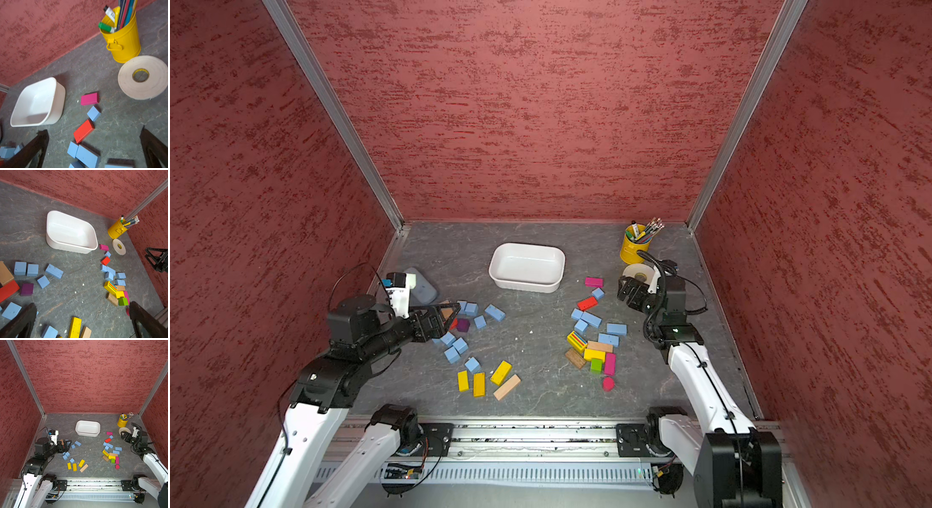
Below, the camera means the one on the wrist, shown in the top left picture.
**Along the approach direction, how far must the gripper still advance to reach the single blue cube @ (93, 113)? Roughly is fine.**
14 centimetres

